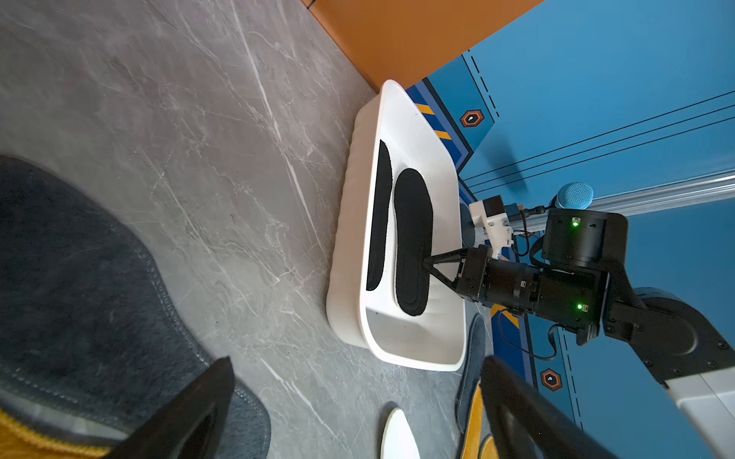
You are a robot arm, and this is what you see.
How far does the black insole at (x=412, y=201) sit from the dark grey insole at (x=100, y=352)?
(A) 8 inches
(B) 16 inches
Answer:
B
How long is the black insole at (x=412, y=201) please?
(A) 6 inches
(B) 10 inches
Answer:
B
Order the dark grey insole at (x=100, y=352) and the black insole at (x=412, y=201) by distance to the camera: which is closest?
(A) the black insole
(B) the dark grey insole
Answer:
B
